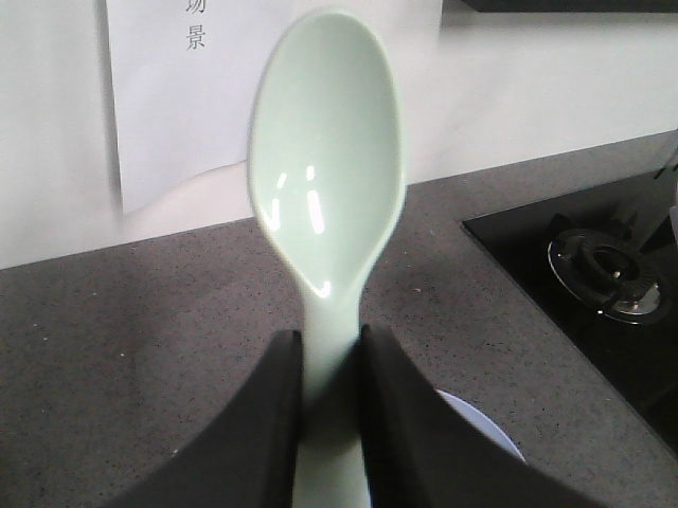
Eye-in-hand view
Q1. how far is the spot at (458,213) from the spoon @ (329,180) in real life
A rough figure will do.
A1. approx 71 cm

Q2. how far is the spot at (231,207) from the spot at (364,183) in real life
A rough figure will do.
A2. approx 56 cm

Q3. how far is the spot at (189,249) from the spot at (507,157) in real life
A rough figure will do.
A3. approx 58 cm

